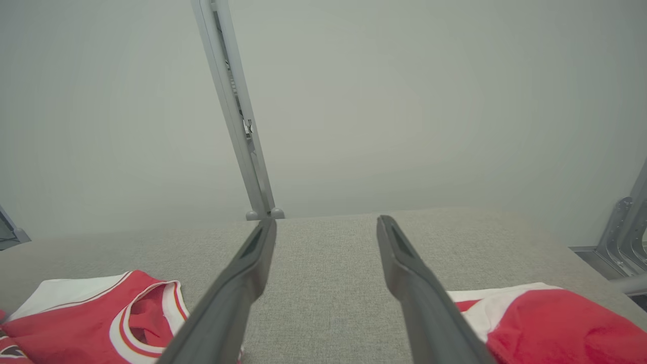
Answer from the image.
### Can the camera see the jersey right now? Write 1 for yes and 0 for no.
1

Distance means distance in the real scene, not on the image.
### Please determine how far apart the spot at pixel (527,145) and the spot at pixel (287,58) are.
about 61.6 cm

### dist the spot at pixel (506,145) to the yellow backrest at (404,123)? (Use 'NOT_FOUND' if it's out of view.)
NOT_FOUND

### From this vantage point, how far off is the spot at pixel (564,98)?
about 53.8 cm

